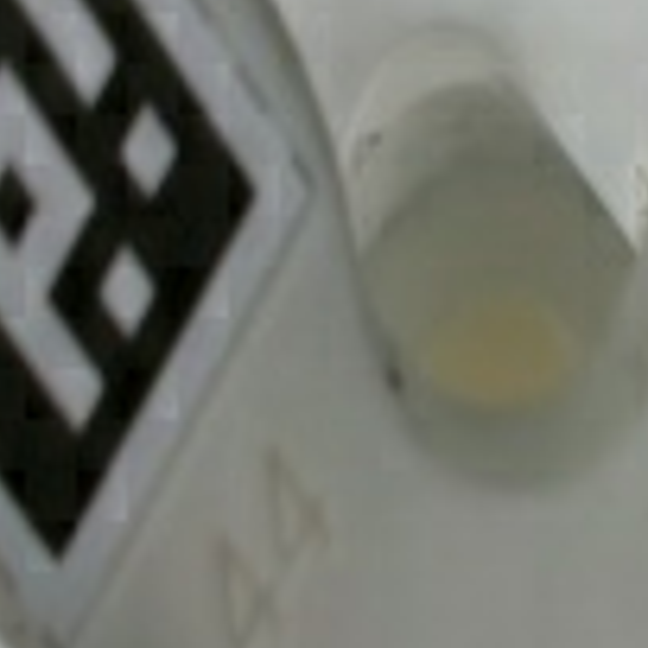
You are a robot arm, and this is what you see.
Find the distance between the spot at pixel [403, 524] and the camera.
Options: 72 mm | 251 mm | 134 mm
Answer:
72 mm
What depth would a depth sensor at the camera report for the spot at pixel [555, 98]?
Options: 299 mm | 134 mm | 200 mm | 446 mm
Answer:
200 mm
Is the spot at pixel [581, 587] less than 54 mm away from where the picture was taken?
Options: Yes | No
Answer:
No
depth check: the spot at pixel [314, 28] vs the spot at pixel [594, 505], which is farther
Options: the spot at pixel [594, 505] | the spot at pixel [314, 28]
Answer:
the spot at pixel [314, 28]
